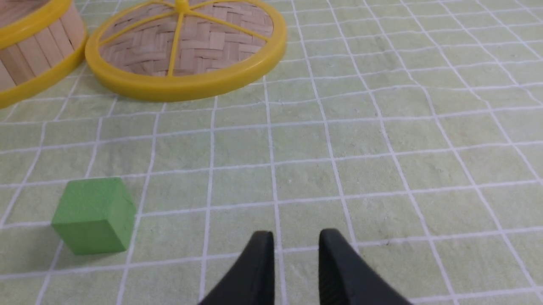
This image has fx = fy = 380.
### What depth does the camera see the surface at column 81, row 215 at?
0.230 metres

### the depth at the surface at column 247, row 59?
0.389 metres

### What's the camera depth reading for the surface at column 130, row 251?
0.252 metres

### Check which of the surface at column 345, row 63 and the surface at column 208, row 128 is farther from the camera.
the surface at column 345, row 63

### What is the depth value of the surface at column 37, row 266?
0.246 metres

### Please tell me the depth of the surface at column 71, row 159 as seen from the camera.
0.317 metres

### Judging from the image, how far is the surface at column 345, row 63 from the surface at column 81, row 215?
0.290 metres

